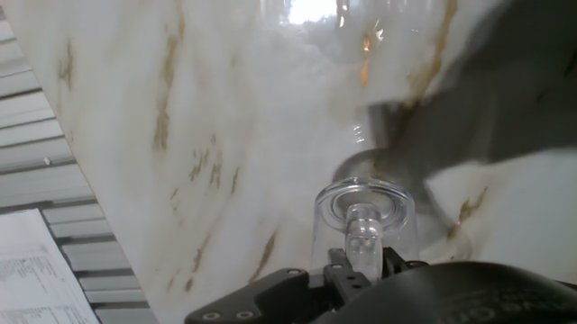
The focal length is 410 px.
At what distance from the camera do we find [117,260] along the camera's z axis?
43.9 cm

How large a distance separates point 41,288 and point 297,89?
0.397 metres

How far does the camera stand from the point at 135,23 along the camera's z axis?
323 mm

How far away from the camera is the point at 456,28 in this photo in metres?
0.277

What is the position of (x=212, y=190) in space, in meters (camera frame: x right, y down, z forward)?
(-0.075, 0.024, 0.373)

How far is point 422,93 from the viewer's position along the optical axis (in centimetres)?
29.9

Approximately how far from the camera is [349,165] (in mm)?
334

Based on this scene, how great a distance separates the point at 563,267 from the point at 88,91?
426mm

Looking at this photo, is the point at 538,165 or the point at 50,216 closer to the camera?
the point at 538,165

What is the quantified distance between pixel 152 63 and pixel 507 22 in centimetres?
26.4

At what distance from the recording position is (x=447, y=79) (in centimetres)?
29.2

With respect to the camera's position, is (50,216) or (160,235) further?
(50,216)

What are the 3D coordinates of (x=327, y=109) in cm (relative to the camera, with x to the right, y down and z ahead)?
(2.6, -4.3, 31.9)

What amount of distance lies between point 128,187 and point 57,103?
3.84 inches

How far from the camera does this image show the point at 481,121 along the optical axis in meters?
0.298

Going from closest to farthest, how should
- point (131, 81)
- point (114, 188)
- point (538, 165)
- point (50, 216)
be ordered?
point (538, 165), point (131, 81), point (114, 188), point (50, 216)

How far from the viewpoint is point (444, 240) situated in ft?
1.129

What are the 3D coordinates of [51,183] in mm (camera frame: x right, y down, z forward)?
(-245, 20, 414)

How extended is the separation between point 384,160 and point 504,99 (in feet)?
0.312

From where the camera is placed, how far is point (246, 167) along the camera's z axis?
0.356 meters

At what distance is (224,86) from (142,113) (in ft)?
0.270

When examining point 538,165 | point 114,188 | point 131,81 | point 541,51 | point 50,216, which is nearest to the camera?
point 541,51

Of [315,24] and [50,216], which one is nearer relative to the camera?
[315,24]
